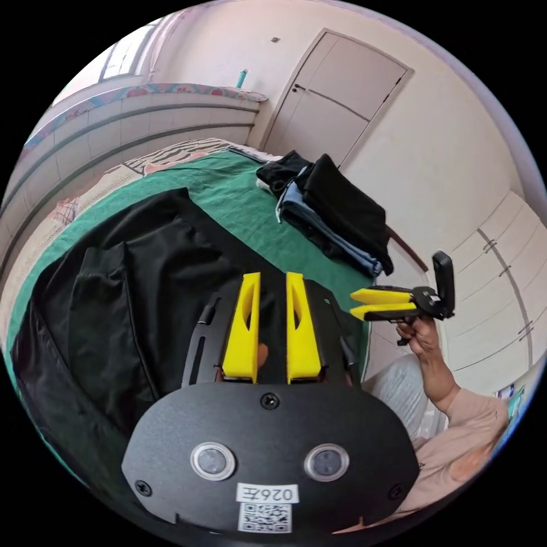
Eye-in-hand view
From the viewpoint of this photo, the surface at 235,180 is 52.2 centimetres away.
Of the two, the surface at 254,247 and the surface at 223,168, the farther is the surface at 223,168.
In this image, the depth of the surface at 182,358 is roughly 21.6 centimetres.
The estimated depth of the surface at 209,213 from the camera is 39.6 centimetres.
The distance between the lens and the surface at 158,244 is 27.3 centimetres.
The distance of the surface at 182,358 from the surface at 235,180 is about 58.1 centimetres.
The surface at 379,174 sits 174.5 centimetres from the camera.
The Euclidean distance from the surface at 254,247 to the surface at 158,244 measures 22.3 centimetres.
